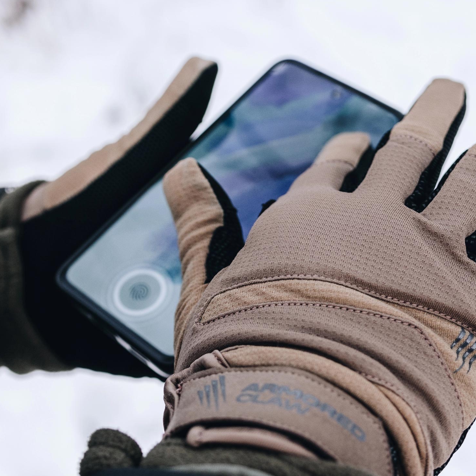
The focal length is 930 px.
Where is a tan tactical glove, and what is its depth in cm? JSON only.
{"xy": [365, 293], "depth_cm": 36.5}
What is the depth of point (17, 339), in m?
0.542
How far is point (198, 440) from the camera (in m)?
0.318
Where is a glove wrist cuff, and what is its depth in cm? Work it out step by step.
Location: (278, 416)
Edges: (166, 392), (388, 439)
Size in the image = sqrt((388 - 166)^2 + (439 - 392)^2) = 227 px
True size ≈ 7.9 cm
Depth = focal length * true size / size in the image = 930 * 7.9 / 227 = 32.4 cm
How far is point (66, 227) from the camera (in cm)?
54.1
